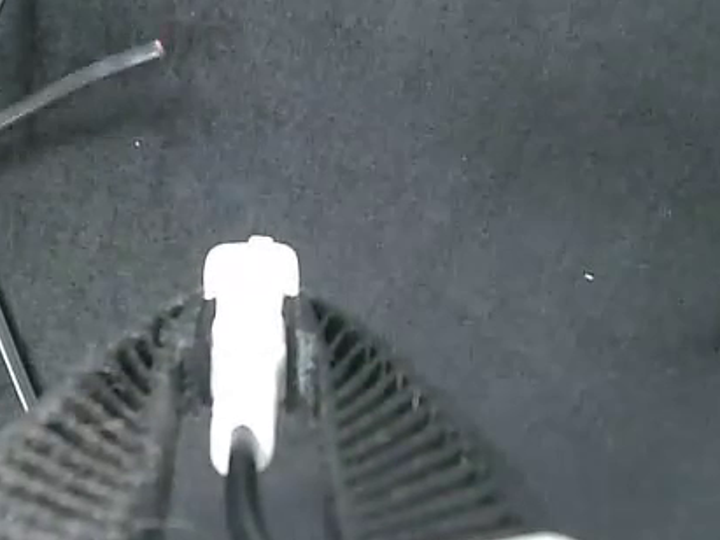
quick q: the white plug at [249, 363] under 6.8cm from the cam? no
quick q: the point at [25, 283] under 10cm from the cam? no
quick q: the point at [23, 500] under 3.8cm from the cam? no
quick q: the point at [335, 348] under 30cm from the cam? yes
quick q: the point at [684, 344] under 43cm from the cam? yes
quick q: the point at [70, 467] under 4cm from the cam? no
